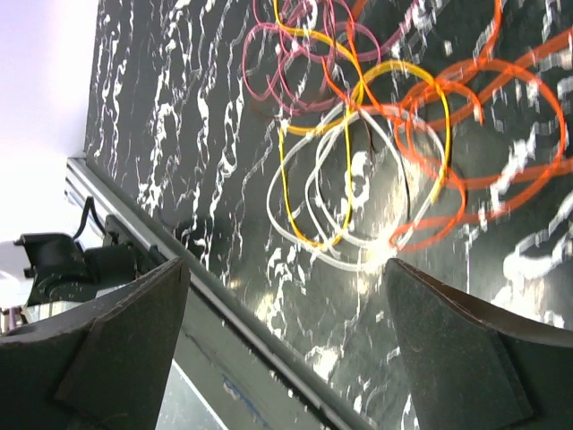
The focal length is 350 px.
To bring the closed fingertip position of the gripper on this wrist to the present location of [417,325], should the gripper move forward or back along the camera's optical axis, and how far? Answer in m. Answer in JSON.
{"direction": "back", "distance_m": 0.038}

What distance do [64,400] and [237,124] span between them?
1.085 feet

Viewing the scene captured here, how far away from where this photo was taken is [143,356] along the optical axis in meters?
0.102

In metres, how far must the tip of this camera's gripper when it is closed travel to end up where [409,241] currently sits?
0.144

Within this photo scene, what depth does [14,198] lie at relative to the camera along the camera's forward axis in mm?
661

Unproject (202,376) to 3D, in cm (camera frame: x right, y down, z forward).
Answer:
(-11.1, 20.1, 44.4)

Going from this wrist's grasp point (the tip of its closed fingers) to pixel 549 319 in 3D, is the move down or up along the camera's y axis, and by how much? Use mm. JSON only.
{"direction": "down", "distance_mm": 41}

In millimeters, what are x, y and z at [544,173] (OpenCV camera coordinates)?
(150, -27, 204)

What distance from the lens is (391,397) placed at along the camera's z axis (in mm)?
282

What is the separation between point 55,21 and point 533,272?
735 mm

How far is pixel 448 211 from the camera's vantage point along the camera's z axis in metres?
0.241

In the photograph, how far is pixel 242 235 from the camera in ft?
1.246

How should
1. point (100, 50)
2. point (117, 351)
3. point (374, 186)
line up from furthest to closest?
point (100, 50)
point (374, 186)
point (117, 351)

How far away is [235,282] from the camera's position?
395mm

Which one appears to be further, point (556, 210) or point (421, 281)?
point (556, 210)

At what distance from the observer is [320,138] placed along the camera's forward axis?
0.303 meters

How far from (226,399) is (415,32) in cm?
41.9

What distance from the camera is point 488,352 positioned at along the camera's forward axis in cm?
7.2

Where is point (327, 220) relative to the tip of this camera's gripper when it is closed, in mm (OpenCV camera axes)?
(34, -18, 157)

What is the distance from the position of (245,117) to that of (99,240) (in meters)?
0.404

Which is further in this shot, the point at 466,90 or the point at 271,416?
the point at 271,416

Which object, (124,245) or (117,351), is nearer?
(117,351)

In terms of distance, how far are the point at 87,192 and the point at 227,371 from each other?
442 millimetres

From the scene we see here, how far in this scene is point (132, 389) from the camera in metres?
0.094

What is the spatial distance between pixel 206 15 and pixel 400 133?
27.0cm

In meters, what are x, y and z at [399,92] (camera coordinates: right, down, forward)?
(0.080, -0.092, 0.255)

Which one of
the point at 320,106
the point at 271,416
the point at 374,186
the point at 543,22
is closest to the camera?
the point at 543,22
